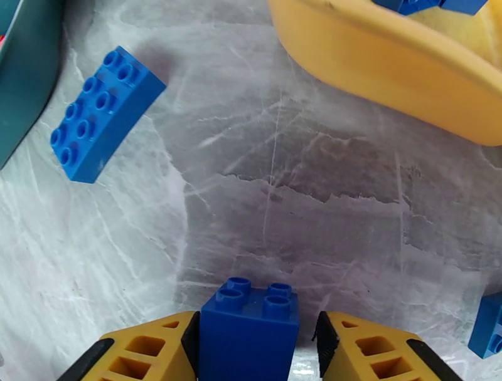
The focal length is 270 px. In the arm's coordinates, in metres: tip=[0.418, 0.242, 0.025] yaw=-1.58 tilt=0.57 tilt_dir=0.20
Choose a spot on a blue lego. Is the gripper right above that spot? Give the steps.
Blue lego: at (113, 98)
Going straight down, the gripper lands at: (263, 324)
Offset right in the image ≈ -0.066 m
Offset up in the image ≈ 0.091 m
Image right, in the arm's axes = (cos(yaw), sin(yaw)) = (cos(-1.58), sin(-1.58)) = (-0.009, -1.000)
Image up, in the arm's axes = (-sin(yaw), cos(yaw)) = (1.000, -0.009)
Move = offset right × image right + offset up × image up = -0.066 × (-0.009, -1.000) + 0.091 × (1.000, -0.009) = (0.092, 0.065) m
Target = tip + move = (0.418, 0.242) + (0.092, 0.065) = (0.510, 0.307) m
Distance to move = √(0.092² + 0.065²) = 0.113 m
Lined up (within 0.02 m)? 0.113 ≥ 0.02, so no
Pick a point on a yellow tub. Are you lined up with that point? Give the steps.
Yellow tub: at (429, 65)
Going straight down, the gripper lands at: (263, 324)
Offset right in the image ≈ 0.047 m
Offset up in the image ≈ 0.077 m
Image right, in the arm's axes = (cos(yaw), sin(yaw)) = (cos(-1.58), sin(-1.58)) = (-0.009, -1.000)
Image up, in the arm's axes = (-sin(yaw), cos(yaw)) = (1.000, -0.009)
Move = offset right × image right + offset up × image up = 0.047 × (-0.009, -1.000) + 0.077 × (1.000, -0.009) = (0.077, -0.048) m
Target = tip + move = (0.418, 0.242) + (0.077, -0.048) = (0.495, 0.194) m
Distance to move = √(0.077² + (-0.048)²) = 0.091 m
Lined up (within 0.02 m)? 0.091 ≥ 0.02, so no
